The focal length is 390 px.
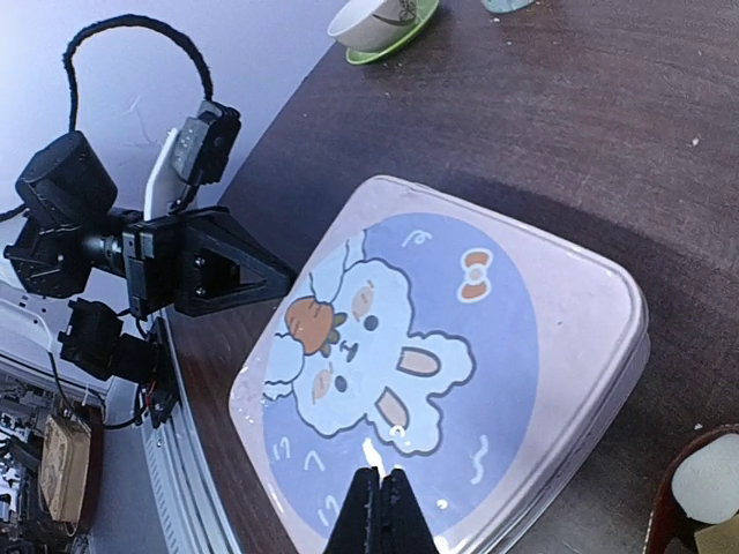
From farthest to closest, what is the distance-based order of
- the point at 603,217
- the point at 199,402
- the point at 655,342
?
the point at 199,402, the point at 603,217, the point at 655,342

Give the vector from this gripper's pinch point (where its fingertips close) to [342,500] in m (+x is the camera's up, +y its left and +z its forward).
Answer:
(-0.042, 0.016, 0.056)

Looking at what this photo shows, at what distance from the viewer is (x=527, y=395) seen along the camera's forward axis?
121 mm

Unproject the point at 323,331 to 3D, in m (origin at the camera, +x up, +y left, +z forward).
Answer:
(-0.030, 0.027, 0.201)

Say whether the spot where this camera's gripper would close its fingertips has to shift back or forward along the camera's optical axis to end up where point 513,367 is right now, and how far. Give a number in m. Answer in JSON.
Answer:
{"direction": "forward", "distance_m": 0.036}

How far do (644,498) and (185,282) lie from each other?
288 mm

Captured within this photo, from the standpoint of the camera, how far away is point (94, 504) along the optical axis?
0.508 metres

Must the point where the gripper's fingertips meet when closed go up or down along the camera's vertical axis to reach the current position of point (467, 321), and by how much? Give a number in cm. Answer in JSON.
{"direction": "up", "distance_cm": 3.6}

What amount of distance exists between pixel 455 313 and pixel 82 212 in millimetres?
262

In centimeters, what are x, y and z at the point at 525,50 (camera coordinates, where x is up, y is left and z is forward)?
(19.1, -12.8, 27.9)

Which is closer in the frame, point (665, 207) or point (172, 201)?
point (665, 207)

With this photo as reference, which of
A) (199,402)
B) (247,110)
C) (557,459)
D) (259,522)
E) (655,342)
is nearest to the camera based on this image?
(557,459)

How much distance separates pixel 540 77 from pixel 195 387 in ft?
1.503

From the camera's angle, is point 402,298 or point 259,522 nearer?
point 402,298

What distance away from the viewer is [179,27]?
0.489m

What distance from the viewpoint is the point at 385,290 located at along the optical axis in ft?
0.603

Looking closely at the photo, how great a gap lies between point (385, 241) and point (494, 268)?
0.215 feet

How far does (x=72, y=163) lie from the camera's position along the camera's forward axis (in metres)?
0.209

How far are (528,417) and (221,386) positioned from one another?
13.01 inches

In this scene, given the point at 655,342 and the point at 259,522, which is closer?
the point at 655,342

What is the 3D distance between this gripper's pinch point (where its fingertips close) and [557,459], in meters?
0.060

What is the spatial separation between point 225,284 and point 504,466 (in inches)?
8.89

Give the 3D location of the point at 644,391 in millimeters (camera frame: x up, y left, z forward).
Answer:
(-52, -120, 140)

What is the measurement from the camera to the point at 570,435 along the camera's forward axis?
10.8 centimetres

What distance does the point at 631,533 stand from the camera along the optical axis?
0.116 meters

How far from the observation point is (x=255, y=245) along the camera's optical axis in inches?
10.01

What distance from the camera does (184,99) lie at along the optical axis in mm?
545
